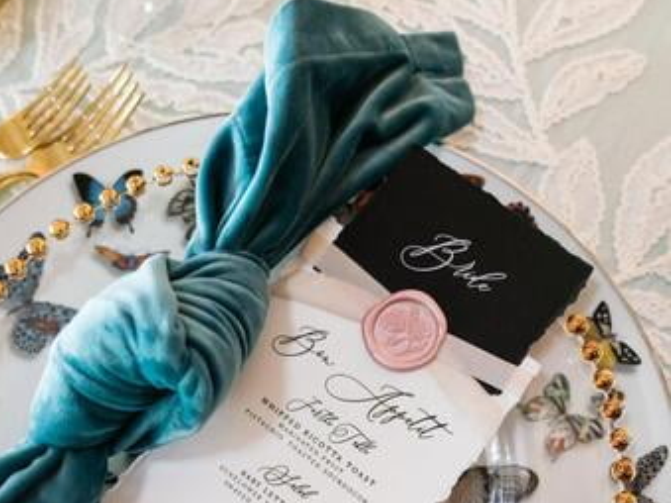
[INFO] real length of the paper place card with black background at pixel x=462, y=256: 8 centimetres
[INFO] the pink wax seal at pixel x=404, y=329 camera depth: 58 centimetres
[INFO] width (the pink wax seal at pixel x=404, y=329): 3 centimetres
